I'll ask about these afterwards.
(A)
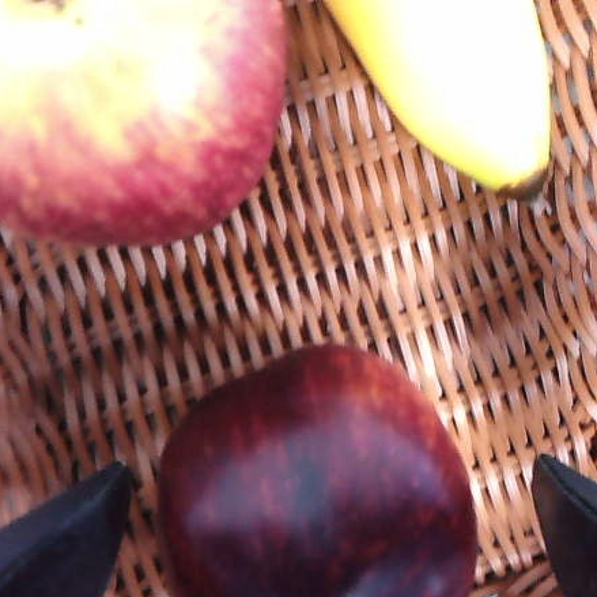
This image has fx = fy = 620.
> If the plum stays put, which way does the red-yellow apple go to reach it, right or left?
right
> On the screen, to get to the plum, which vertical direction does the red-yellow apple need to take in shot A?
down
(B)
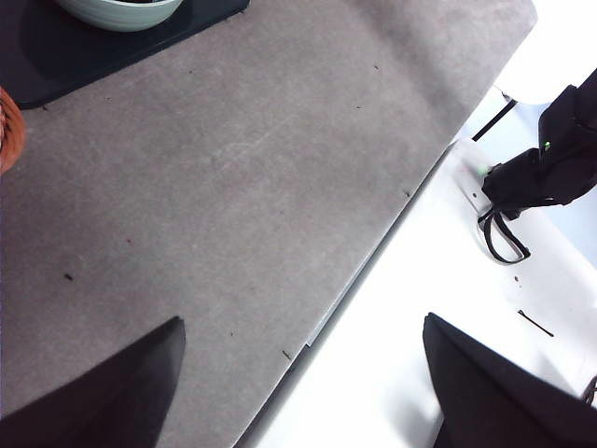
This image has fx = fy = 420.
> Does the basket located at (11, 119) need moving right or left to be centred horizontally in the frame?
right
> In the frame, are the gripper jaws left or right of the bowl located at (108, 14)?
right
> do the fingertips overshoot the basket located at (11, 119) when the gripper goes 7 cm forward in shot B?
no
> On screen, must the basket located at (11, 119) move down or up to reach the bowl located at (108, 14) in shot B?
up
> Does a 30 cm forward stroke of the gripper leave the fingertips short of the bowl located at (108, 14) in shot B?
no
